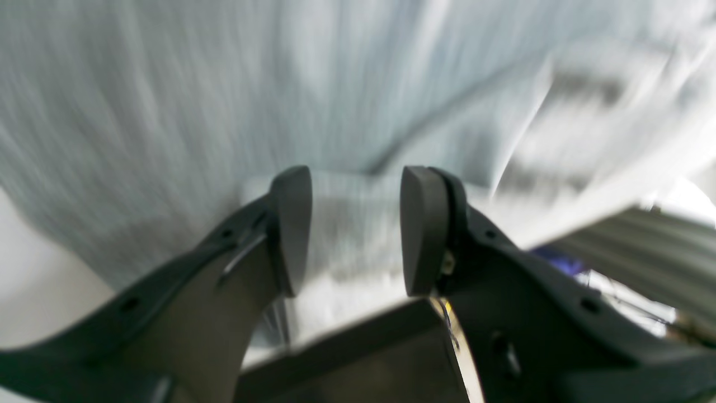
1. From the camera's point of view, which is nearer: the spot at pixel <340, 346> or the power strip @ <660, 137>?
no power strip visible
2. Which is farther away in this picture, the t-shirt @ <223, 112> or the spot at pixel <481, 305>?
t-shirt @ <223, 112>
